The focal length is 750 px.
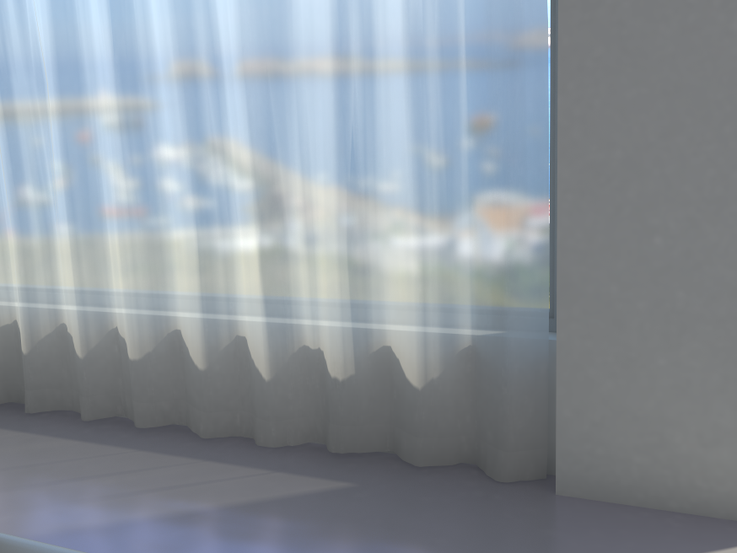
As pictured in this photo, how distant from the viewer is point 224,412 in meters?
3.12

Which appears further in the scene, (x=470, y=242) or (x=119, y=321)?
(x=119, y=321)

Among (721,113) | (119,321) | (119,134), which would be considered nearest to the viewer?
(721,113)

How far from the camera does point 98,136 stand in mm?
3168

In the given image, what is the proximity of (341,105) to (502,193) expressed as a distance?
0.66 metres

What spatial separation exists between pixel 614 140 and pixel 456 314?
31.6 inches

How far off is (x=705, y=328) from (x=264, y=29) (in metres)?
1.81

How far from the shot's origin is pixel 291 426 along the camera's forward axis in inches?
118

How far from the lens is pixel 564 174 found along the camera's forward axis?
2335 millimetres

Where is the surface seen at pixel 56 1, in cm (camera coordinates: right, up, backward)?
(-128, 113, -308)

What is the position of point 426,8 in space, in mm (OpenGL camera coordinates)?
(190, 882, -2480)

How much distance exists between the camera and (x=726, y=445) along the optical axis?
228 centimetres

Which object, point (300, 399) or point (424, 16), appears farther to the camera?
point (300, 399)

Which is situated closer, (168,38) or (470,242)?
(470,242)

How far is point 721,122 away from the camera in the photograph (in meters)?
2.14

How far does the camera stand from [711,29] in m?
2.11

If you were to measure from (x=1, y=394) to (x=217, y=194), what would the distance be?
5.41 feet

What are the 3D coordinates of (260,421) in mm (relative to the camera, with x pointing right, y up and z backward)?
(-435, -588, -3010)

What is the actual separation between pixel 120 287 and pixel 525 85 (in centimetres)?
191

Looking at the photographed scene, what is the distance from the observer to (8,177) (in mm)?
3322

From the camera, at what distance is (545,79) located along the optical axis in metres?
2.40

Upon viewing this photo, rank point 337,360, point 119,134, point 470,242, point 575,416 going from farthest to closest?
point 119,134 → point 337,360 → point 470,242 → point 575,416

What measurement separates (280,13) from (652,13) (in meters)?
1.28
